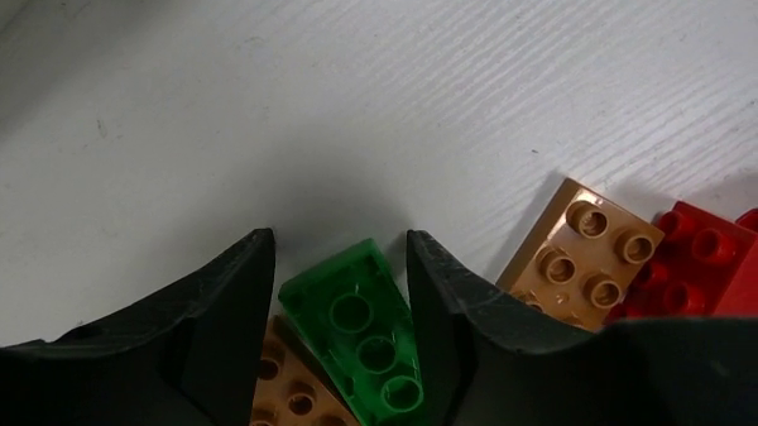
If a wiper moved rightward across the whole photo, which would it pass later, the green studded plastic brick at pixel <346, 307> or the red plastic brick at pixel <703, 267>?
=> the red plastic brick
Which way, right or left, is the correct direction to pan the camera to centre the red plastic brick at pixel <703, 267>?
=> right
